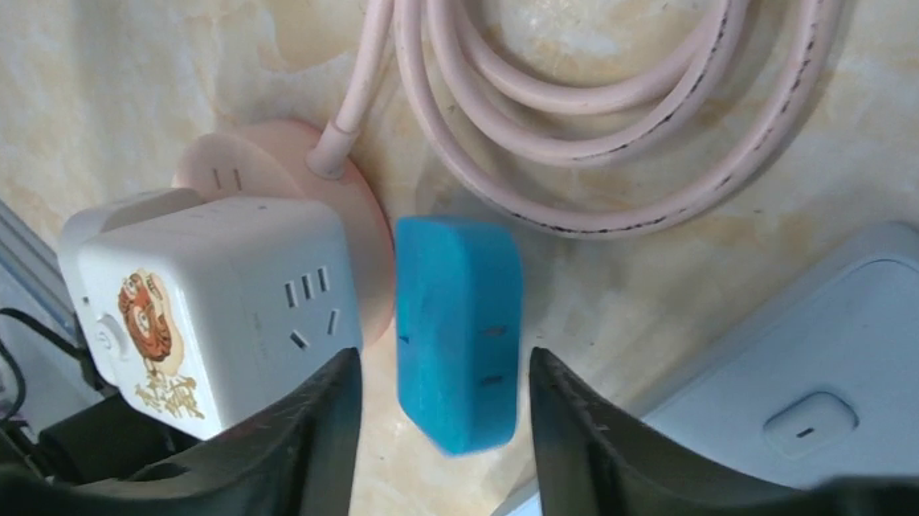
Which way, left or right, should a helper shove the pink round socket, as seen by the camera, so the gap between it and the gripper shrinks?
right

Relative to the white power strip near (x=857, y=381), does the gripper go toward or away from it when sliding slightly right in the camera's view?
toward

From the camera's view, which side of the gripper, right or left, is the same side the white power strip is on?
right

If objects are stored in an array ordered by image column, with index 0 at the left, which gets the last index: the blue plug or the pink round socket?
the blue plug

